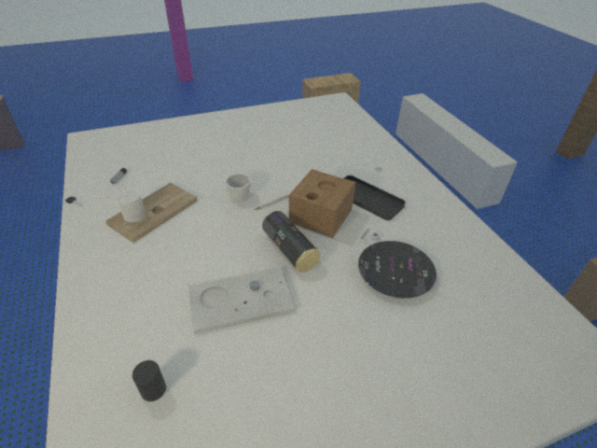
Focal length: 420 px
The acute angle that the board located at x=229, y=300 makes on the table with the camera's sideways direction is 16 deg.
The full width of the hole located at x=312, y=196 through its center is 2.5 centimeters.
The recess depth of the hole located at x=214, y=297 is 0.5 centimeters.
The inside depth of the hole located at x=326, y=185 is 0.8 centimeters.
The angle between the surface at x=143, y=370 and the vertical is 90 deg.
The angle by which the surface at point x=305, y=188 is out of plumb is 89 deg.
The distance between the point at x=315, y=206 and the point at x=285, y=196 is 13.7 centimeters.
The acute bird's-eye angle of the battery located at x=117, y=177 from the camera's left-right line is 75 deg.
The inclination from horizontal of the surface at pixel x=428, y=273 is 28 deg.
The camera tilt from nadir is 48 deg.
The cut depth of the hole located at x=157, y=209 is 0.9 centimeters.
